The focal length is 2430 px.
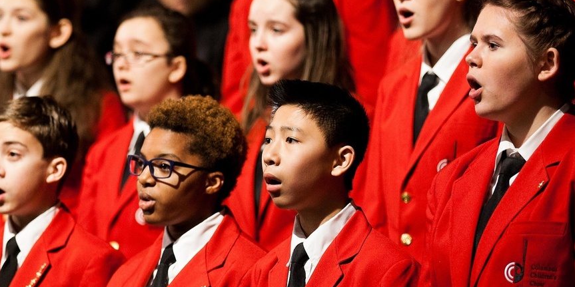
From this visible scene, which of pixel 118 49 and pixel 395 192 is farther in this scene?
pixel 118 49

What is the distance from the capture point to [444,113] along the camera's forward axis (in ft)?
21.1

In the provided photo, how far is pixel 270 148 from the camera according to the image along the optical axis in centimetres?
579

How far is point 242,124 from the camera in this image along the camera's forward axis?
300 inches

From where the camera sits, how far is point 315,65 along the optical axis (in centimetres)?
737

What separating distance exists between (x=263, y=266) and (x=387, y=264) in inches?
19.2

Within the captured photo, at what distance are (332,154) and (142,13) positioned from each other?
2547 mm

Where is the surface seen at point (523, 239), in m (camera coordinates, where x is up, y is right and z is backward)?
(-0.19, 0.48, -4.92)

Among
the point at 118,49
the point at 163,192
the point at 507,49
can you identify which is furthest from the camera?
the point at 118,49

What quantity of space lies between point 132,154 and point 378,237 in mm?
989

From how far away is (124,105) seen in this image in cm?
1012

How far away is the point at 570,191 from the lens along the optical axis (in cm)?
489

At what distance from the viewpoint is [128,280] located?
20.4 ft

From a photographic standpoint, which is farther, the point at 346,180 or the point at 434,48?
the point at 434,48

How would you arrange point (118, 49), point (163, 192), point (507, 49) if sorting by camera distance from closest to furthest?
point (507, 49)
point (163, 192)
point (118, 49)

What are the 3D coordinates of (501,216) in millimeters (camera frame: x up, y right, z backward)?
(-152, 444, -5033)

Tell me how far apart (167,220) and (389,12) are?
3009 millimetres

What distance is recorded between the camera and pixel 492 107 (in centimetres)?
518

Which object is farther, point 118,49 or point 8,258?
point 118,49

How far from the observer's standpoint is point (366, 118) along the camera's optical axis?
5912mm

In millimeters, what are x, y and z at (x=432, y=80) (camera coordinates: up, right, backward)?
(175, 405, -6773)

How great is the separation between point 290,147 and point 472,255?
747 mm

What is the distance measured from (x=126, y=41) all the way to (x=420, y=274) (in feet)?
9.25
